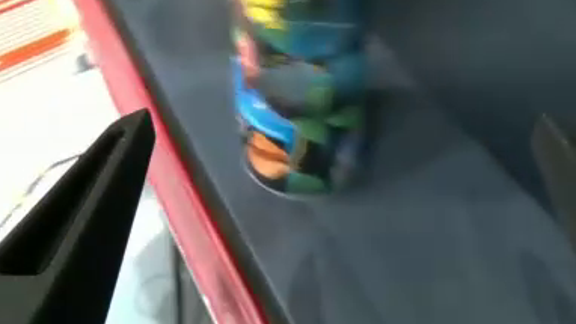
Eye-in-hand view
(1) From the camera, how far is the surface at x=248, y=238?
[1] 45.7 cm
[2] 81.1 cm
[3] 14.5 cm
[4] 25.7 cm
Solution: 4
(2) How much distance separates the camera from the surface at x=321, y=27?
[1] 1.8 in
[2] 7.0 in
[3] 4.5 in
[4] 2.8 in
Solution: 2
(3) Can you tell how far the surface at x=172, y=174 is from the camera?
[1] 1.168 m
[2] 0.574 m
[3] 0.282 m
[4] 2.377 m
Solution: 3
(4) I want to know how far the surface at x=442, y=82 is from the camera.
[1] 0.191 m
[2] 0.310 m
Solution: 2
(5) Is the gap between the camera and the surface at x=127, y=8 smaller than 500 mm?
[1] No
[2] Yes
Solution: 2
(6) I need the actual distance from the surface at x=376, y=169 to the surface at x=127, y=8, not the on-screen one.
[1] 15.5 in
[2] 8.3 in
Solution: 2
